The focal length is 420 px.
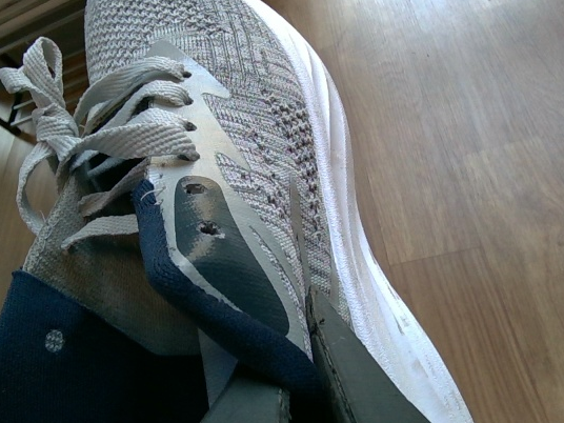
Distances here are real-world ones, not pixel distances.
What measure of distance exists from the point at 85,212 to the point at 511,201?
55.7 centimetres

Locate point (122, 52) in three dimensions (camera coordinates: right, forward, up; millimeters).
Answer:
(-58, 148, 58)

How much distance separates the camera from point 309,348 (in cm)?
7.5

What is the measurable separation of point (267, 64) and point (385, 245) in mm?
461

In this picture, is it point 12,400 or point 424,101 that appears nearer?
point 12,400

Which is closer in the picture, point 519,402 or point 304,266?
point 304,266

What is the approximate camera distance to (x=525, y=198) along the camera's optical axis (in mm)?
540

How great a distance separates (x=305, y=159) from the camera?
0.436ft

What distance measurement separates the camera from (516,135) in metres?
0.579

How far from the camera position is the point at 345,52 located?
74.3 centimetres

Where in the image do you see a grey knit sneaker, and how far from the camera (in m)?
(220,85), 0.129 m

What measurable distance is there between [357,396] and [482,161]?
584 mm

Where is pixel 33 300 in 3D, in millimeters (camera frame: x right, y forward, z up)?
(-61, 100, -22)

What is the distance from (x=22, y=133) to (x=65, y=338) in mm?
936

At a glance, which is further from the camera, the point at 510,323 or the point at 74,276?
the point at 510,323

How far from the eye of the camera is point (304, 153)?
13.4cm

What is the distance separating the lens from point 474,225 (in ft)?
1.791

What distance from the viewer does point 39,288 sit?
10.1cm
